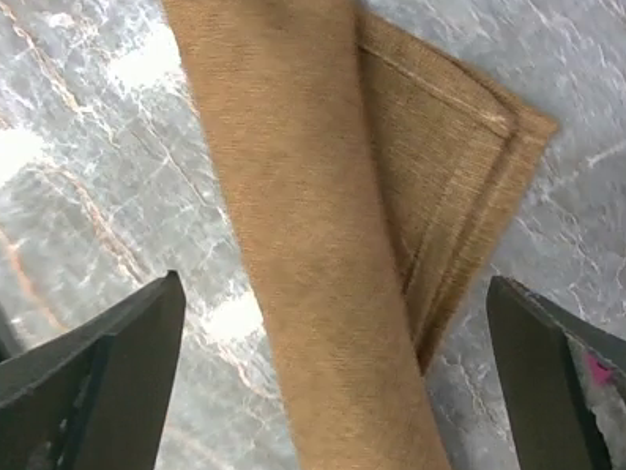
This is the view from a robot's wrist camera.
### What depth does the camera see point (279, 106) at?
Around 7 inches.

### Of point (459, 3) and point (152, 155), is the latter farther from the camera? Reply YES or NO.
YES

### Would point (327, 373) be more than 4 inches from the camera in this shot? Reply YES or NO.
YES

